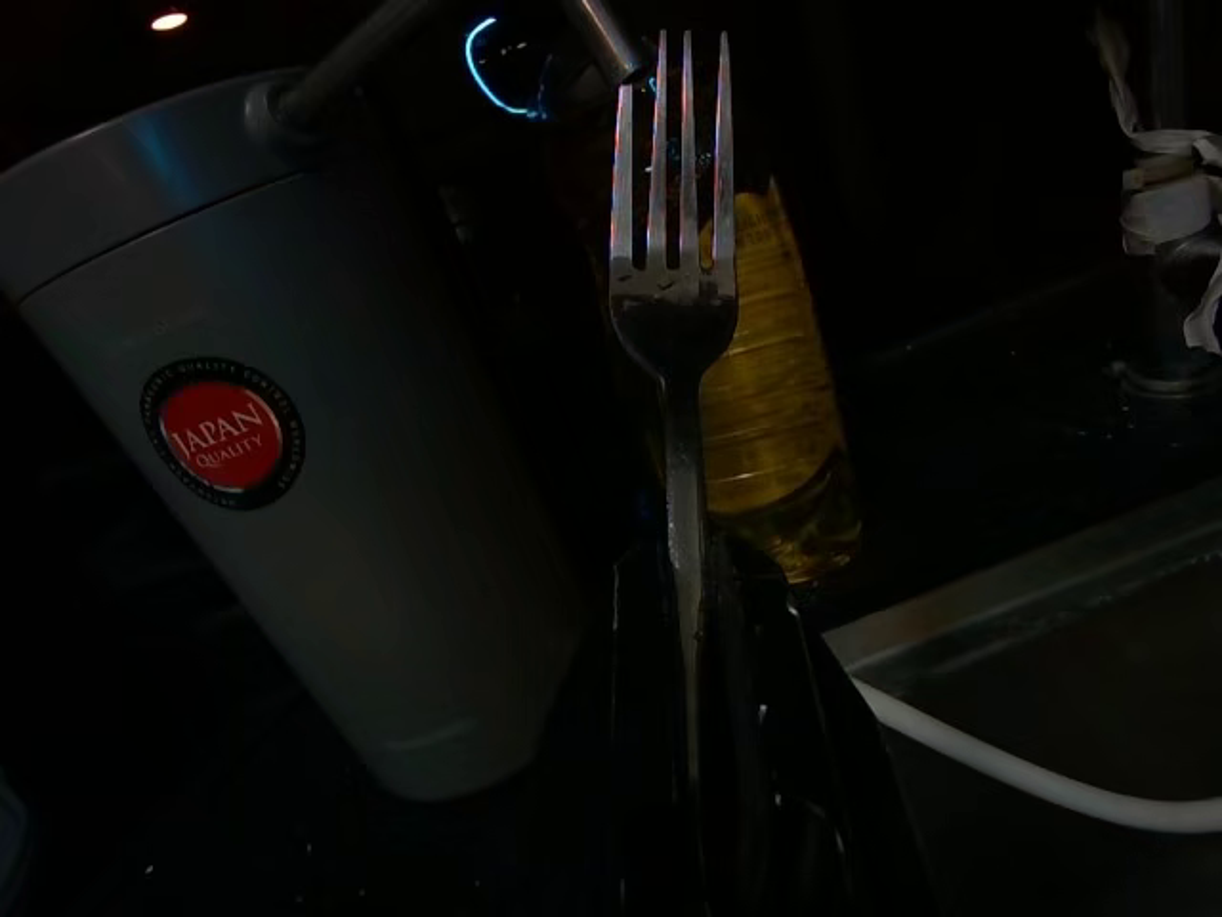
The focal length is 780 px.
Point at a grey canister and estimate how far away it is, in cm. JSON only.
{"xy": [235, 287], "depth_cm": 20.2}
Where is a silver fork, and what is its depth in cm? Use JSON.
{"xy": [673, 314], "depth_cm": 11.5}
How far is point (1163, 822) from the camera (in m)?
0.28
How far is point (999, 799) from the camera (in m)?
0.29
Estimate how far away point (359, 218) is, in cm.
22.0
